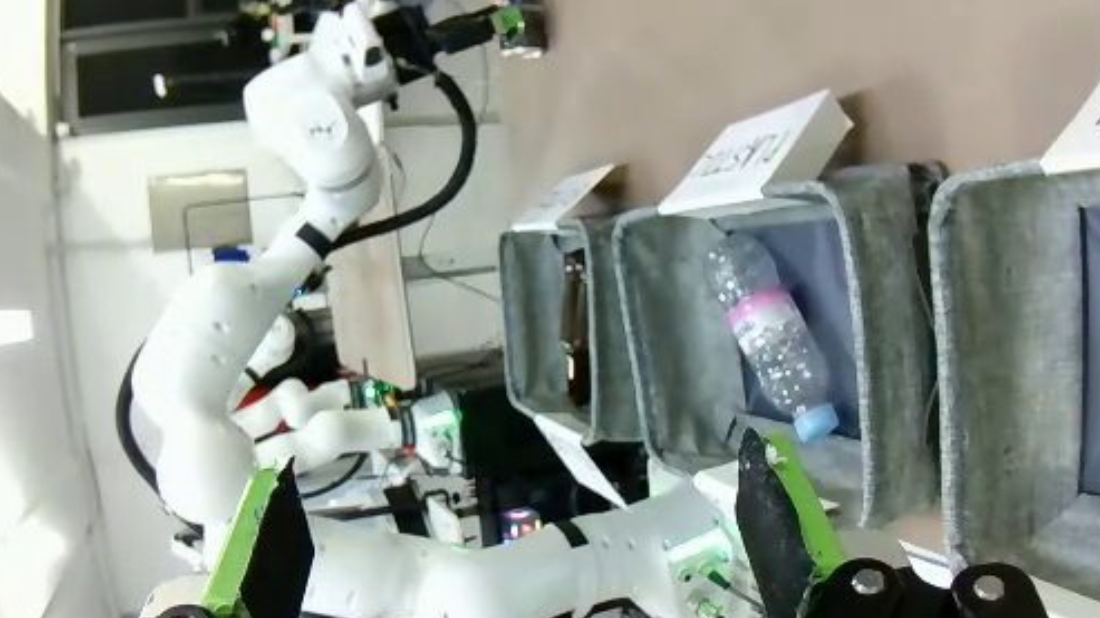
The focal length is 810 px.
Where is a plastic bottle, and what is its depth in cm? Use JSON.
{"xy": [770, 331], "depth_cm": 56.7}
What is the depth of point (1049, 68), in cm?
33.4
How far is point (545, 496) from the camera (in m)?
1.717
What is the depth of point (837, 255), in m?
0.521
